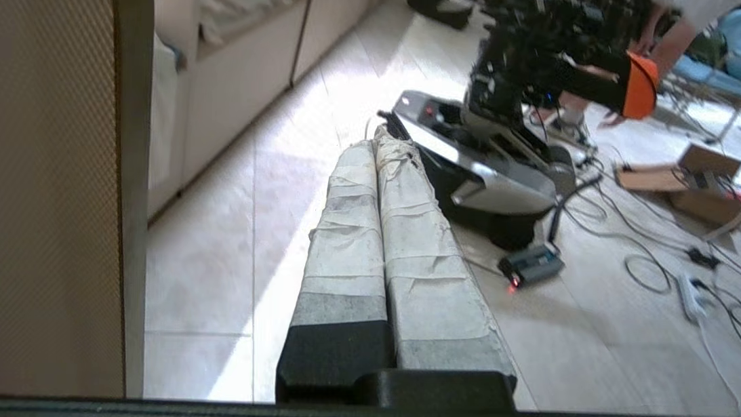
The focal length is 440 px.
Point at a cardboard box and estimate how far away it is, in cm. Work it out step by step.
Location: (691, 180)
Endpoints: (674, 206), (696, 145)
Size in pixels = sqrt((696 - 674)^2 + (206 - 145)^2) = 65 px
Physical size: about 27.4 cm
Depth = focal length * physical size / size in pixels = 440 * 27.4 / 65 = 185.5 cm
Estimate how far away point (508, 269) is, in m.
1.24
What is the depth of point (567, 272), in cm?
137.0
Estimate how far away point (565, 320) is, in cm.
120.6
